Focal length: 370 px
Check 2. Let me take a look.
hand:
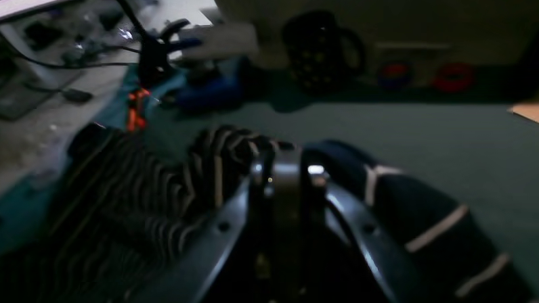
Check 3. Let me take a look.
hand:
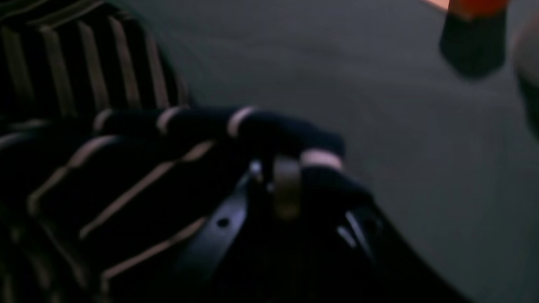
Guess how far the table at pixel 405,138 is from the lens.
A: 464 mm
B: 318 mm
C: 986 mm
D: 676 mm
B

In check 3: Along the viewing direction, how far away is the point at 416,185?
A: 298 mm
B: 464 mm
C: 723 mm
A

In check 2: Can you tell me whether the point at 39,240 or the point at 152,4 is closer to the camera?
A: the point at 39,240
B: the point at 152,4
A

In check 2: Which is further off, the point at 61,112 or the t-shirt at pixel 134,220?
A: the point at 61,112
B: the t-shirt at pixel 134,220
A

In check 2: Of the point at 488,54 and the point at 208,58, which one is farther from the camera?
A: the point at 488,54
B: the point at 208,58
B

